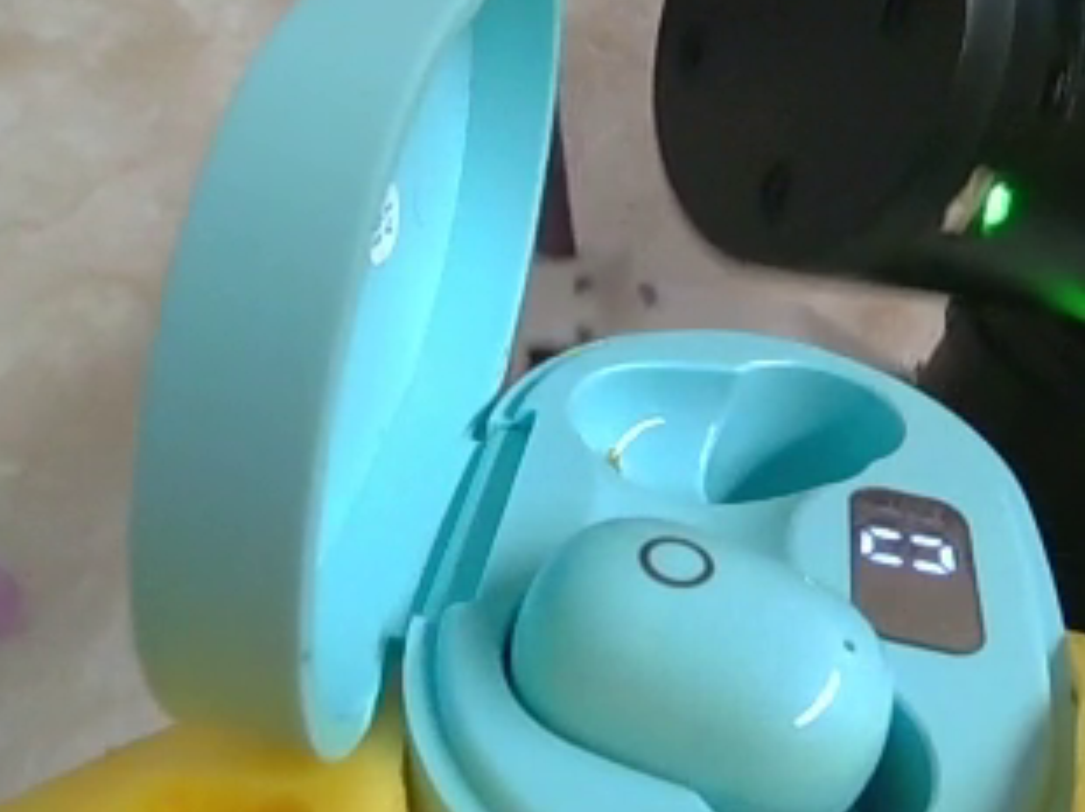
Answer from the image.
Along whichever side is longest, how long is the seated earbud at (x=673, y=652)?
2.0 cm
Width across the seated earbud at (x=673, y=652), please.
1.3 cm
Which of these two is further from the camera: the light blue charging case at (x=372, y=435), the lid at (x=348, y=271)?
the light blue charging case
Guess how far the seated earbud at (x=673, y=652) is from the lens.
7.1 cm
